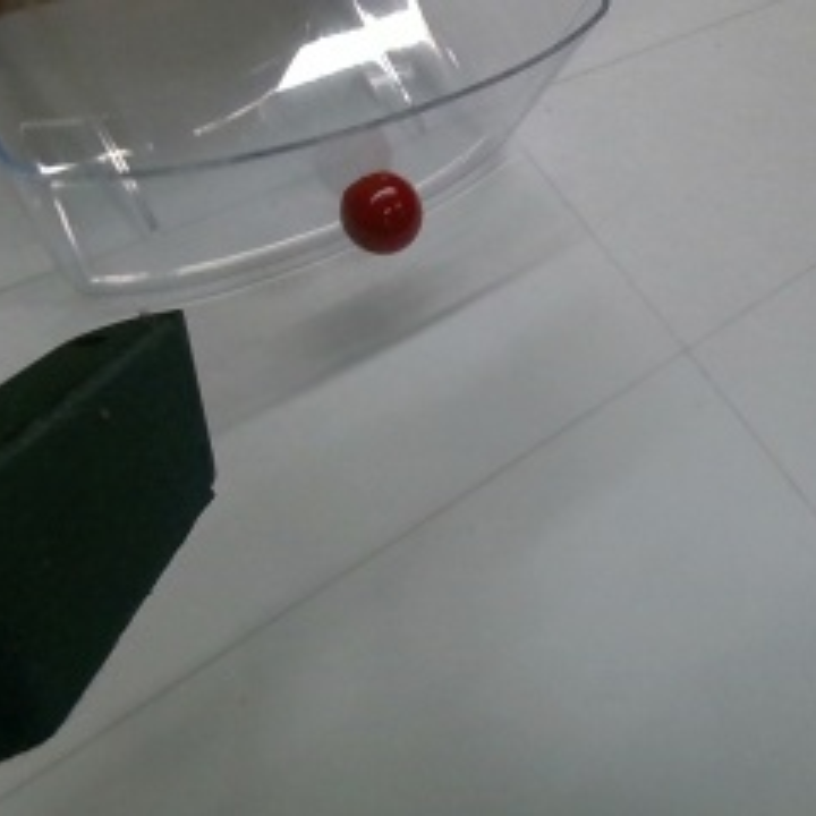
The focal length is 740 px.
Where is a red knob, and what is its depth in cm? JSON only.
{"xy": [382, 212], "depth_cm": 15.0}
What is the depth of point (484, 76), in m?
0.22
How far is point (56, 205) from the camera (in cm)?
17.0
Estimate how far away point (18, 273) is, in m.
0.16
